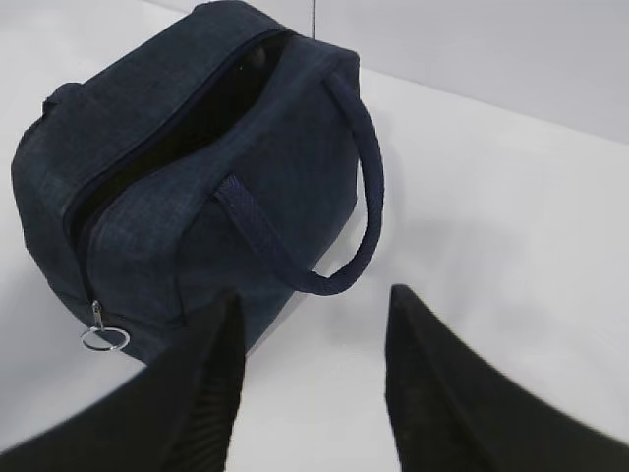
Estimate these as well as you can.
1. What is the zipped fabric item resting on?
It is resting on a plain white surface.
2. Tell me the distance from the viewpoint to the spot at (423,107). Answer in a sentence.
It's 58.6 centimeters away.
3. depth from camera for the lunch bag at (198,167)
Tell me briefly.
Close to 25.1 centimeters.
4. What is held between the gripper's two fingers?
Nothing
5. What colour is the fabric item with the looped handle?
It is dark navy blue.
